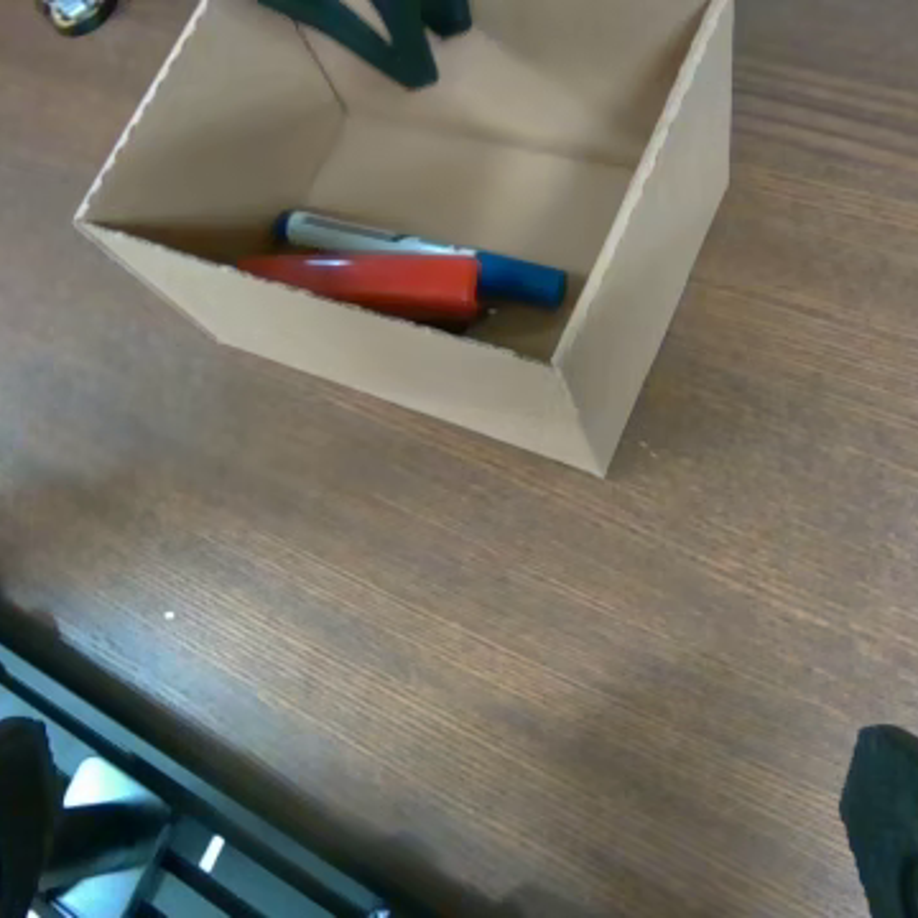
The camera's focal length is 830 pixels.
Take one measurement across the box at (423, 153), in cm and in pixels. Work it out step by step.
Actual span ~ 20.8 cm
Endpoints: (167, 64), (697, 249)
Span in pixels = sqrt((697 - 167)**2 + (249 - 64)**2) = 561 px
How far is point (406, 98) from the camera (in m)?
0.38
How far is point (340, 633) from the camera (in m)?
0.33
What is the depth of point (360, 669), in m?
0.32
